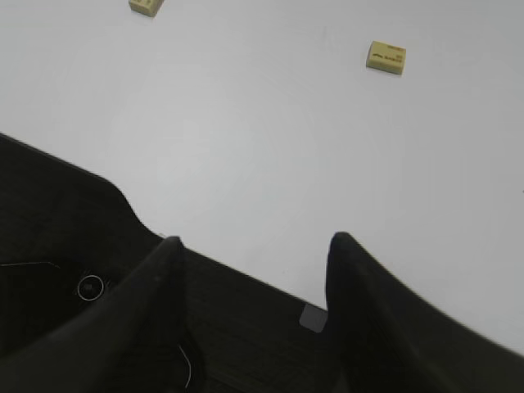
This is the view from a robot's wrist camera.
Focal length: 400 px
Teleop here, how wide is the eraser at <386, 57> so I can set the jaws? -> 3 centimetres wide.
